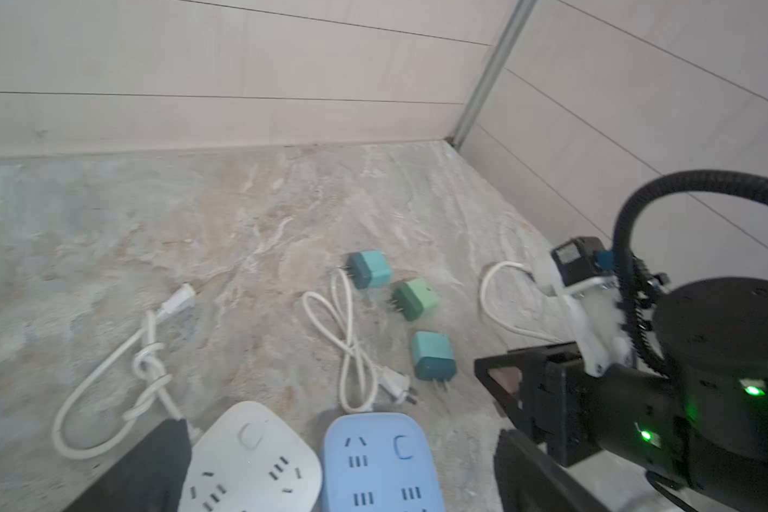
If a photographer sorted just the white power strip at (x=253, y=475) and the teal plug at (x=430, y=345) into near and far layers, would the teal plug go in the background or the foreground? The background
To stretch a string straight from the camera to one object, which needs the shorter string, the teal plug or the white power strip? The white power strip
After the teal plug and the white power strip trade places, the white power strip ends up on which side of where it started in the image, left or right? Right
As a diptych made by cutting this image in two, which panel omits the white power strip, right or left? Right
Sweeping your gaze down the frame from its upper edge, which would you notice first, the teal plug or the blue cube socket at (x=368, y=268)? The blue cube socket
